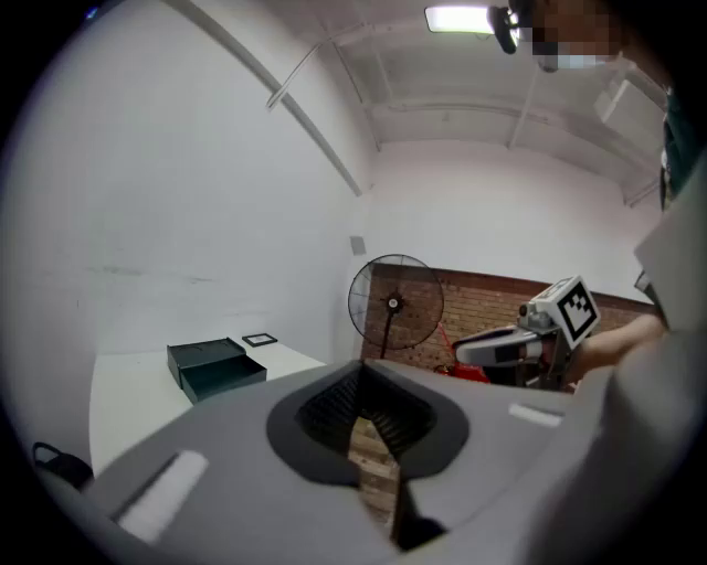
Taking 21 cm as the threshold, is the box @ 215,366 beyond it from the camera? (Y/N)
Y

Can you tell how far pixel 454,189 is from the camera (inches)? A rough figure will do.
Close to 62 in.

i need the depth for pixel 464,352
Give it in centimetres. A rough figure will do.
About 18 cm from the camera.

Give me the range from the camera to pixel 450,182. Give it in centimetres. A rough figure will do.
About 159 cm from the camera.

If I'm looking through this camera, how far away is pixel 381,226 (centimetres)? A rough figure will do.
179 cm, roughly.

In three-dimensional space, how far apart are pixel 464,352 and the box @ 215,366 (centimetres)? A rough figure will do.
64 cm or so.

